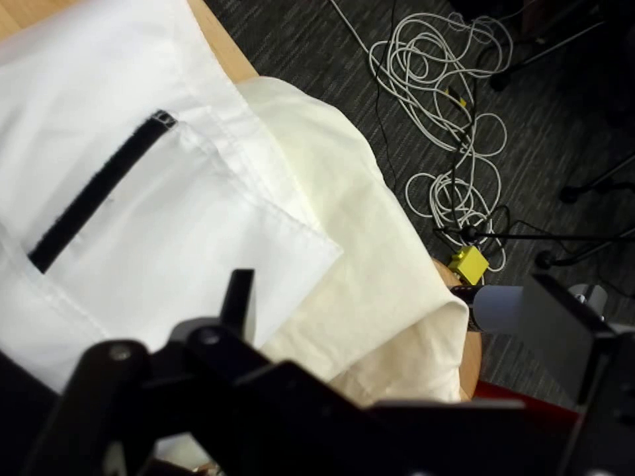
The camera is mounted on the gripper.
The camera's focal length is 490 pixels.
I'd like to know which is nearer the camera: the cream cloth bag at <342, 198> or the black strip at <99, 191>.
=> The black strip is nearer the lens.
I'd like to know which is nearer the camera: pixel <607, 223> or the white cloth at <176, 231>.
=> The white cloth at <176, 231> is nearer the lens.
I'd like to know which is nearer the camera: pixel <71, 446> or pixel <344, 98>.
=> Pixel <71, 446> is nearer the lens.
